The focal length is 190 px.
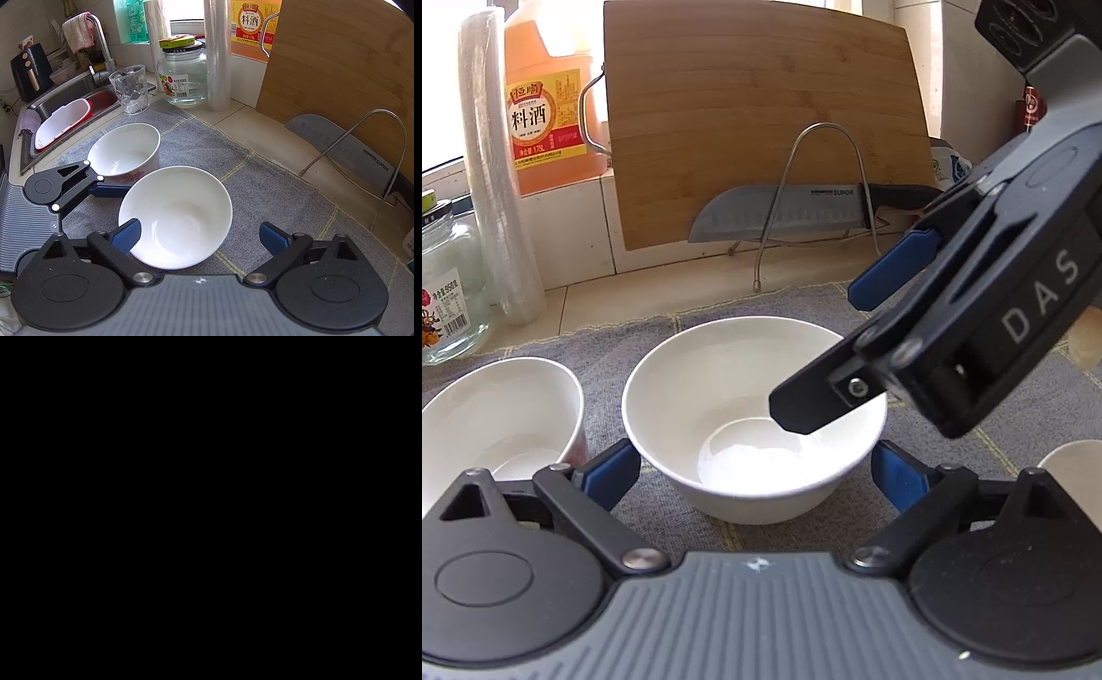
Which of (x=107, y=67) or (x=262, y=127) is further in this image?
(x=107, y=67)

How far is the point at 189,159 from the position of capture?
0.934ft

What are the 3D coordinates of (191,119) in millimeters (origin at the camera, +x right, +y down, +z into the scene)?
(-18, -113, 358)

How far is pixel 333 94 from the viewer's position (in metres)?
0.185

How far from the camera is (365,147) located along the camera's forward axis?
0.173 metres

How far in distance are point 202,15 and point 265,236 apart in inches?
25.24

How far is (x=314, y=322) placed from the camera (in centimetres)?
3.0

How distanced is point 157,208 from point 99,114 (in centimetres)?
32.9

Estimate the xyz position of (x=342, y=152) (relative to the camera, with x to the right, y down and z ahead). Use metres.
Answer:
(0.188, -0.033, 0.203)

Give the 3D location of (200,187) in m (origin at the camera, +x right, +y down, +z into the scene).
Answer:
(0.000, 0.011, 0.208)

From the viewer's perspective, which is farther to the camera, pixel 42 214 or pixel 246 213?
pixel 246 213

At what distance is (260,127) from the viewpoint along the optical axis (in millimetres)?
337

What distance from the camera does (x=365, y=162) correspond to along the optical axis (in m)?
0.180

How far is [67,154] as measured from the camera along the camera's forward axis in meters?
0.312

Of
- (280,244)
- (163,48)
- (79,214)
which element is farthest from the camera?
(163,48)

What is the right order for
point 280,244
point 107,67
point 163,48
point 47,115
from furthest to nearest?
point 47,115 > point 107,67 > point 163,48 > point 280,244

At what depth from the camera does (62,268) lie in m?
0.049

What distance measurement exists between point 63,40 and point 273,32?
143.2cm

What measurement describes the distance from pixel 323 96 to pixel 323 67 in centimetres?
4.0

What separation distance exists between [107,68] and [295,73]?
0.577 meters

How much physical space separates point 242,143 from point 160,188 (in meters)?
0.164

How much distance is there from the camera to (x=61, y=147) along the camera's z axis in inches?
13.84

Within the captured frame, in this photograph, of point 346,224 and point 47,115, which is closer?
point 346,224
